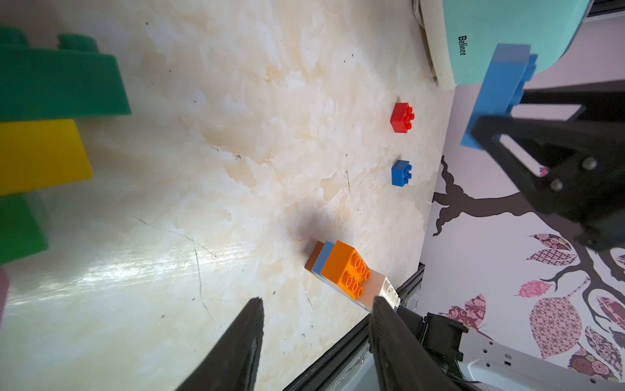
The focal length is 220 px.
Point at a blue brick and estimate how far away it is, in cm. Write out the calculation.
Location: (513, 63)
Edges: (480, 89), (518, 104)
Size in the image = sqrt((518 - 480)^2 + (104 - 89)^2) = 41 px
Real size ≈ 2.7 cm
Depth = focal length * real size / size in the image = 220 * 2.7 / 41 = 14.5 cm
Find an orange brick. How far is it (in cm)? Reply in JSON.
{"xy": [346, 269], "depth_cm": 17.8}
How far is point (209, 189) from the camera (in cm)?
13.7
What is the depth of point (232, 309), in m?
0.17
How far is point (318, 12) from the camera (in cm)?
18.1
